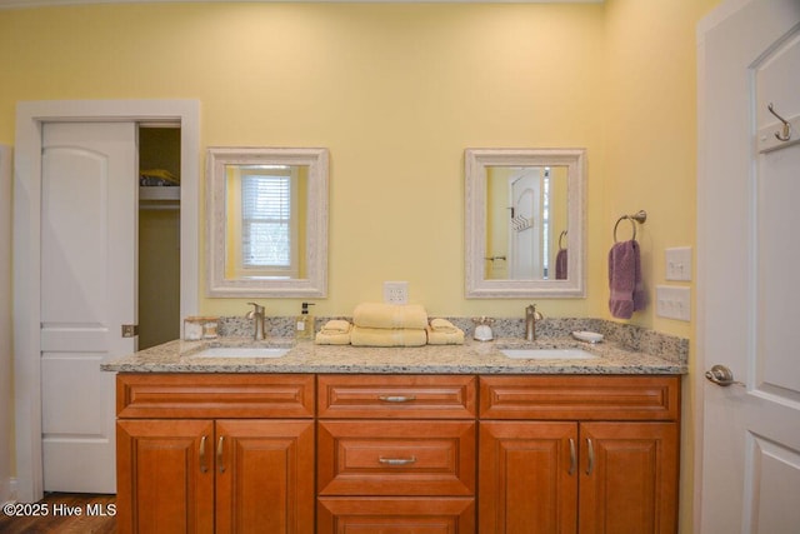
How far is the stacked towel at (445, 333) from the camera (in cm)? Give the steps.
Endpoints: (426, 332), (464, 332)
Actual span ≈ 17.0 cm
Apparent span = 464 − 426 = 38 px
Focal length ≈ 370 px
Depth = focal length × actual span / apparent span = 370 × 17.0 / 38 = 165.5 cm
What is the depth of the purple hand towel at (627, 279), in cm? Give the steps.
Endpoints: (626, 240), (627, 319)
Actual span ≈ 33.6 cm
Apparent span = √((627 − 626)² + (319 − 240)²) = 79 px
Depth = focal length × actual span / apparent span = 370 × 33.6 / 79 = 157.4 cm
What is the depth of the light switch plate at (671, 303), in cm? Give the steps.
Endpoints: (673, 285), (673, 319)
Actual span ≈ 12.9 cm
Apparent span = 319 − 285 = 34 px
Depth = focal length × actual span / apparent span = 370 × 12.9 / 34 = 140.4 cm
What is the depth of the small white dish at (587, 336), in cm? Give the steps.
Endpoints: (571, 335), (603, 339)
Actual span ≈ 15.0 cm
Apparent span = √((603 − 571)² + (339 − 335)²) = 32 px
Depth = focal length × actual span / apparent span = 370 × 15.0 / 32 = 173.4 cm
